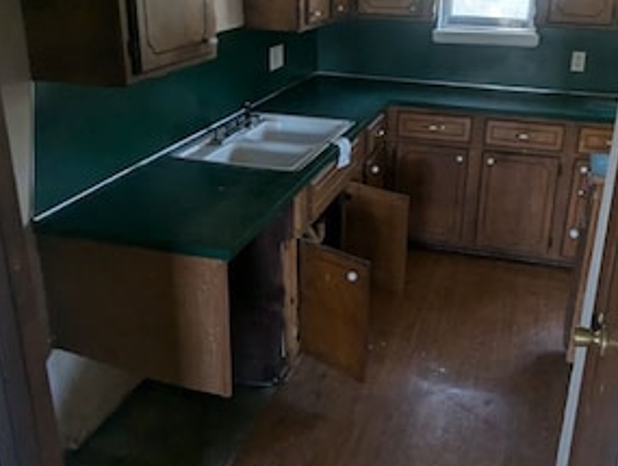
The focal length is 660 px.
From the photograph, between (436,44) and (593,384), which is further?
(436,44)

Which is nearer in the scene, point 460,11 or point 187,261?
point 187,261

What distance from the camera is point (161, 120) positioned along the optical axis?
8.36ft

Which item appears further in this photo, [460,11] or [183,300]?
[460,11]

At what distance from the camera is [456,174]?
11.6 feet

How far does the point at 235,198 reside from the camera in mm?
2197

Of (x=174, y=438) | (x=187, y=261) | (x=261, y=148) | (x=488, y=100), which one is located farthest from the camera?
(x=488, y=100)

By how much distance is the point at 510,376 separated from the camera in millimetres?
2688

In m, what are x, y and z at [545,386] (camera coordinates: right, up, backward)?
(0.95, -0.61, -2.61)

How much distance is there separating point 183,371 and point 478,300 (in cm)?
169

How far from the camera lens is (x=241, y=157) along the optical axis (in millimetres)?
2852

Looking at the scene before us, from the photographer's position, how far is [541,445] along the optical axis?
7.56 ft

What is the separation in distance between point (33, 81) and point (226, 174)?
0.72 metres

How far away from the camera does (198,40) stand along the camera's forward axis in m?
2.08

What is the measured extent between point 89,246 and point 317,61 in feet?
7.77

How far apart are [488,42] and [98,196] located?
2.41 metres

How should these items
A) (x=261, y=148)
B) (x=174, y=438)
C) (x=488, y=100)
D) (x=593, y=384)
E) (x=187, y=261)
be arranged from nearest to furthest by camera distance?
(x=593, y=384)
(x=187, y=261)
(x=174, y=438)
(x=261, y=148)
(x=488, y=100)

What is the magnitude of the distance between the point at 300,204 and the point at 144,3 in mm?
930

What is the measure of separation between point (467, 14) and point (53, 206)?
8.61 feet

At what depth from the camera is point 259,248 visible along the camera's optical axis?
2.44 meters

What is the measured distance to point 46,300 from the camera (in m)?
2.13

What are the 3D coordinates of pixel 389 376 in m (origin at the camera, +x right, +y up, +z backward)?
(0.34, -0.58, -2.70)

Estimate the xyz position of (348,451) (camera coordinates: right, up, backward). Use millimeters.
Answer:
(143, -754, -2321)
